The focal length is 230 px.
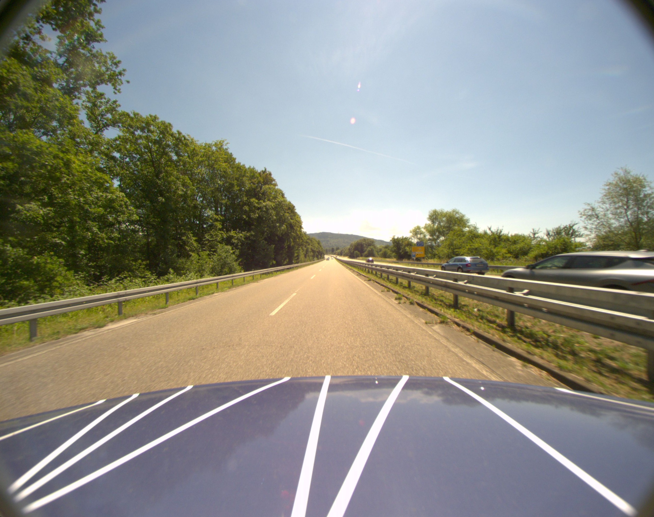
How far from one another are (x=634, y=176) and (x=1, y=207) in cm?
4329

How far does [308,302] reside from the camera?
8.94 meters

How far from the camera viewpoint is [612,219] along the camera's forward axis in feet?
51.8

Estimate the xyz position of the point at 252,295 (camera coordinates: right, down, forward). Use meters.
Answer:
(-3.73, 1.69, 11.27)

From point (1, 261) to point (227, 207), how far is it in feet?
74.8

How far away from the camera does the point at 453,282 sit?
6277 mm

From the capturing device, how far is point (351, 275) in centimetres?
2094

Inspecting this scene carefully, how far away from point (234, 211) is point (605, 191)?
119ft

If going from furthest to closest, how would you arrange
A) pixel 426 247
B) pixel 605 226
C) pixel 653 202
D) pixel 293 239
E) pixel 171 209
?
pixel 426 247 → pixel 293 239 → pixel 171 209 → pixel 605 226 → pixel 653 202

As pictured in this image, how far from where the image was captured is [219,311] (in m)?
7.88

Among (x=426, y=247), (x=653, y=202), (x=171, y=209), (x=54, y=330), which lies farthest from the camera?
(x=426, y=247)

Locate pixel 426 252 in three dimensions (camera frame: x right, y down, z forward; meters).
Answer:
(22.56, -1.97, 52.87)

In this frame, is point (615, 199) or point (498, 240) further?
point (498, 240)

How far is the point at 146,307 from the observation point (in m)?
9.43

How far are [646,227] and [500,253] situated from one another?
30.0 ft

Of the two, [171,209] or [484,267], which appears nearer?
[484,267]

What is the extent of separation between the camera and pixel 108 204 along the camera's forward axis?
14680 mm

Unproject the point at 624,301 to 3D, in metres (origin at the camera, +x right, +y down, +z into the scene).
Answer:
(6.15, 0.84, 4.77)

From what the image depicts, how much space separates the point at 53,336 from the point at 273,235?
28.8 m

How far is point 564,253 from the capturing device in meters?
18.9

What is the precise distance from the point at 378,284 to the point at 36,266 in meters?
14.0

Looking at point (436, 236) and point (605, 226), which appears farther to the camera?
point (436, 236)

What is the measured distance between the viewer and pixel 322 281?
1636 centimetres
